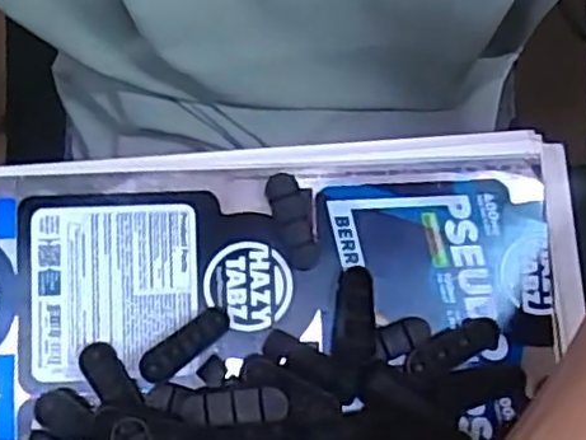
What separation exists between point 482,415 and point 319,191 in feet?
0.45

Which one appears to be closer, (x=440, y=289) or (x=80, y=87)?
(x=440, y=289)

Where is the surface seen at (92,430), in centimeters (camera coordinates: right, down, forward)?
(-8.9, 9.3, 33.8)

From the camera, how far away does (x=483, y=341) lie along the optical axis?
1.216 ft

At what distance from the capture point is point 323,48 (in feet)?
1.57

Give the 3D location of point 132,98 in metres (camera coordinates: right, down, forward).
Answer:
(-0.111, -0.084, 0.527)

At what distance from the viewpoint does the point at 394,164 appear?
0.39m

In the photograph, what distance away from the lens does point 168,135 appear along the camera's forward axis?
0.54m

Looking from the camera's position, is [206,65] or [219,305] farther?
[206,65]

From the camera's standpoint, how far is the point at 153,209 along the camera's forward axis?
37.6cm

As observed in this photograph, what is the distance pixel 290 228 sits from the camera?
1.220 feet

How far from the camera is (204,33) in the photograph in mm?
461

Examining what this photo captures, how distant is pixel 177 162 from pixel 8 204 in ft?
0.28

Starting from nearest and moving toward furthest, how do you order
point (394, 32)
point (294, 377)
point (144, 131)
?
point (294, 377) → point (394, 32) → point (144, 131)

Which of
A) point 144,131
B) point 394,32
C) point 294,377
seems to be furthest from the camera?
point 144,131

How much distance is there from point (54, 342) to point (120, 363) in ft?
0.11

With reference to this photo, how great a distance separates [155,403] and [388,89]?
272 mm

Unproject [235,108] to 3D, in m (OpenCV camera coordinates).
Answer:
(-0.039, -0.075, 0.517)

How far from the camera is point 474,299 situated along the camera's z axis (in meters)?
0.38

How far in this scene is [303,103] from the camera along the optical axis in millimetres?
529

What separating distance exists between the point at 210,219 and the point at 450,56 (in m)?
0.20

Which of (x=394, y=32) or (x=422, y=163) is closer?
(x=422, y=163)

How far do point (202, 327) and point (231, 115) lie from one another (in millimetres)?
193
